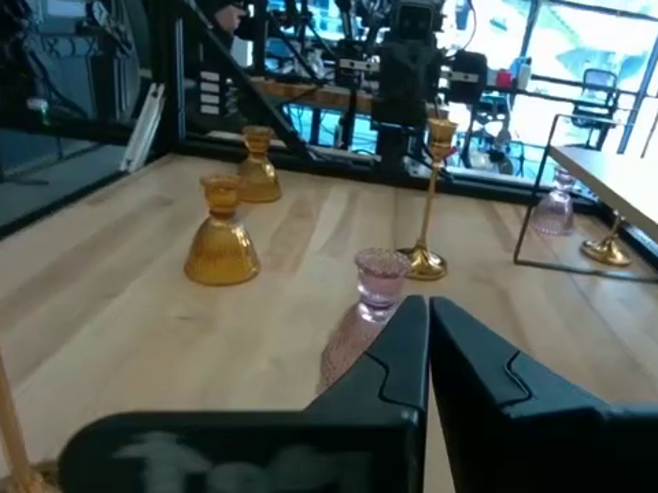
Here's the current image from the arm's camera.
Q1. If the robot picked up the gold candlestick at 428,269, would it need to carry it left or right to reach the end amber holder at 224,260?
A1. left

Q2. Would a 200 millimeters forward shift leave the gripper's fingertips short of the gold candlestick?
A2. yes

